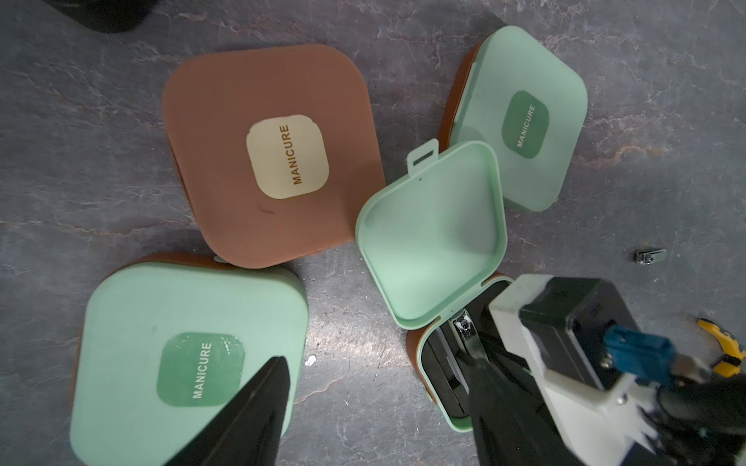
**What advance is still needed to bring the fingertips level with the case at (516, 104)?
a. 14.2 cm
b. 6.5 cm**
a. 14.2 cm

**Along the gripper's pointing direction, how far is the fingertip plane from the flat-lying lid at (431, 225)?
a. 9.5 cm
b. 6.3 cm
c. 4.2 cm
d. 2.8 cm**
a. 9.5 cm

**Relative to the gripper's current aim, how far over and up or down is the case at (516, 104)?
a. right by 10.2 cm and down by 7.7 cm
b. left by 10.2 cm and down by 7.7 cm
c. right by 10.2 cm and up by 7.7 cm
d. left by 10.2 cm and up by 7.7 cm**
c. right by 10.2 cm and up by 7.7 cm

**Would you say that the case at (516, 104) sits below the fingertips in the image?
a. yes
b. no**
b. no

